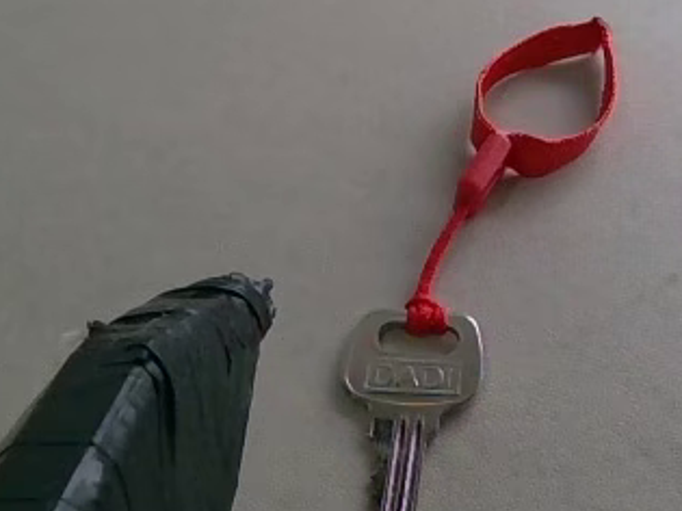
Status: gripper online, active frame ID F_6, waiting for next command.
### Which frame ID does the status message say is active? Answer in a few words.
Frame ID F_6

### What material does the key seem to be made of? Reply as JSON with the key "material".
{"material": "metal"}

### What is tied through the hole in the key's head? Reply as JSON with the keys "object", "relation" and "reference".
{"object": "red cord", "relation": "tied through", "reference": "hole in the key's head"}

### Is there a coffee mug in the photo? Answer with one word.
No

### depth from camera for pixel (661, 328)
18.6 cm.

